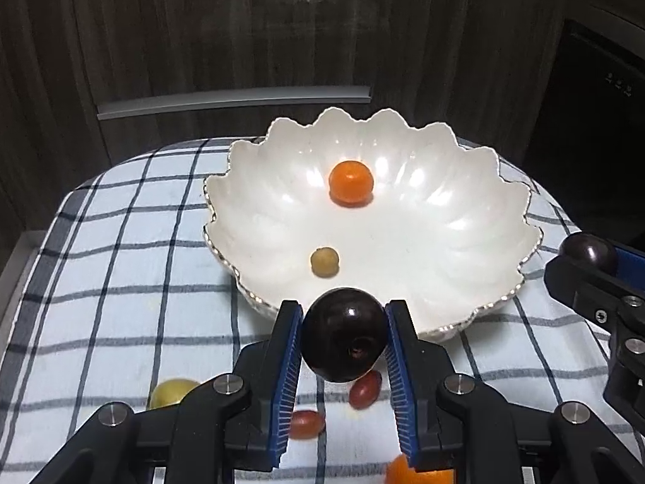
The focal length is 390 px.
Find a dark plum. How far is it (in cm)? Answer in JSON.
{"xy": [345, 329], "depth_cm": 10.4}
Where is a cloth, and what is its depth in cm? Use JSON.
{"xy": [127, 303], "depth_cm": 28.8}
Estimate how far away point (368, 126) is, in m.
0.424
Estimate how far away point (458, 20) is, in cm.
67.7
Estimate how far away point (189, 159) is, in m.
0.448
